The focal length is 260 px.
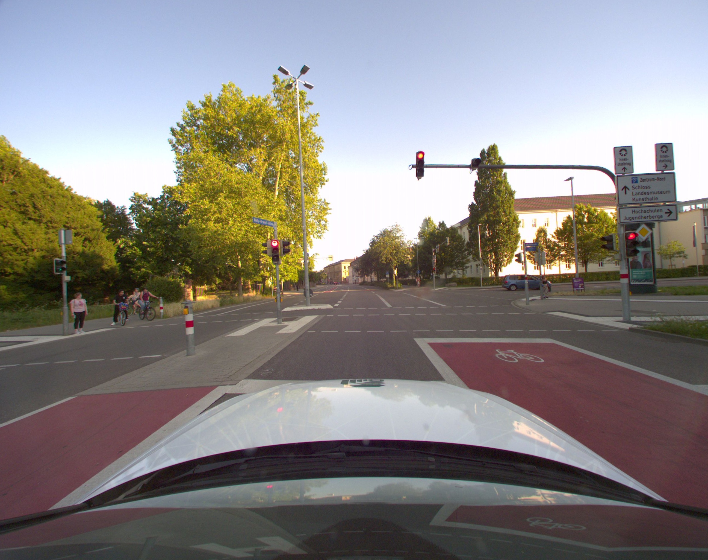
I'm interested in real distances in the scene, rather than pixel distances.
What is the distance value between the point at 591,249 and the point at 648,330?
40.3 meters

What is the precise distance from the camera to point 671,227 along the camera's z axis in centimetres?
4941

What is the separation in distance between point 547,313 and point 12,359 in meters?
18.0

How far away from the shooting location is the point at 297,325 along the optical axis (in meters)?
9.39

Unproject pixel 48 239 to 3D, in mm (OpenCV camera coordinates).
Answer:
(-30206, -3718, 25786)

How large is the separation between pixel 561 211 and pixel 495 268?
76.5ft

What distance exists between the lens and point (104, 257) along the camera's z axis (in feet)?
92.5

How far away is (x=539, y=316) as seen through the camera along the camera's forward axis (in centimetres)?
1063

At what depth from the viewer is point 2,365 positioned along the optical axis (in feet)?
20.9

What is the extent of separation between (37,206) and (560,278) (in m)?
60.8

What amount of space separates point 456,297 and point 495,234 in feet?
73.2

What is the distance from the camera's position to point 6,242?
910 inches

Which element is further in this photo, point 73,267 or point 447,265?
point 447,265

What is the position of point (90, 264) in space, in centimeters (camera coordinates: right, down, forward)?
(-2734, -146, 2697)

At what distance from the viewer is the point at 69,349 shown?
7906mm

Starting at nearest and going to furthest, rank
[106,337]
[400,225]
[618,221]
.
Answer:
1. [618,221]
2. [106,337]
3. [400,225]

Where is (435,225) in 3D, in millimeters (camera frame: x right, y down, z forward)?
(15698, -10642, 54104)

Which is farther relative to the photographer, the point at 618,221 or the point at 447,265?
the point at 447,265

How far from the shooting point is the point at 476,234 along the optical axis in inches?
1628

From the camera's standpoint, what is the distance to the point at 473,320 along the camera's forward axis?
33.2ft

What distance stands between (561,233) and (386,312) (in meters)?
42.6

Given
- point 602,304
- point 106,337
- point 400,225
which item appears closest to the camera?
point 106,337
